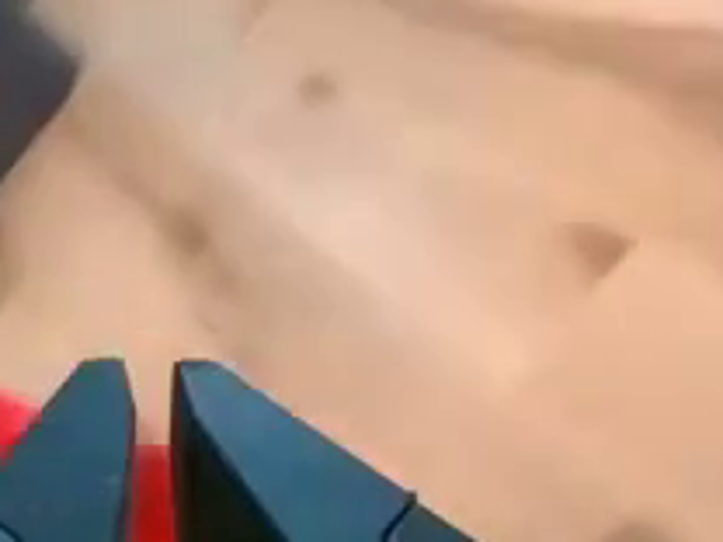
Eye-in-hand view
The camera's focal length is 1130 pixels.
As seen in the photo, which lies farther from the camera: pixel <286, 189> or pixel <217, 436>? Pixel <286, 189>
Say whether pixel <359, 71> sits closer to the lens than pixel <665, 505> does. Return a boolean. False
In this picture, how far from the camera is pixel <387, 206>? Around 31.4 centimeters
Estimate how far from the lens pixel <662, 356> is. Around 24.0 centimeters
Is it more than 30 centimeters from the camera to pixel <12, 203>? Return a boolean. True
